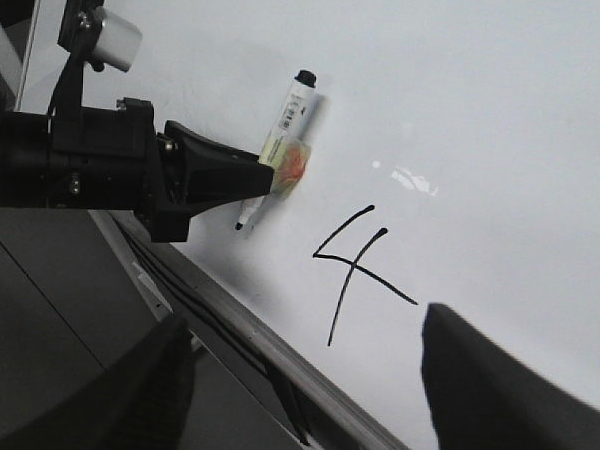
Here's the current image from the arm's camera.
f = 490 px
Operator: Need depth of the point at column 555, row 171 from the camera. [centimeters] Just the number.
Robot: 24.2
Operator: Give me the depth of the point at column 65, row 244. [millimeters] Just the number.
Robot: 1123
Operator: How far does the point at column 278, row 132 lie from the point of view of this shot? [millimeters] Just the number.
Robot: 354
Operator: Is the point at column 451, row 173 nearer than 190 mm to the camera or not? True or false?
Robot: False
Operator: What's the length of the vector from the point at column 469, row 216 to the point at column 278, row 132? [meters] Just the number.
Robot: 0.151
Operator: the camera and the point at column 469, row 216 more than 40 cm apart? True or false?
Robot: False
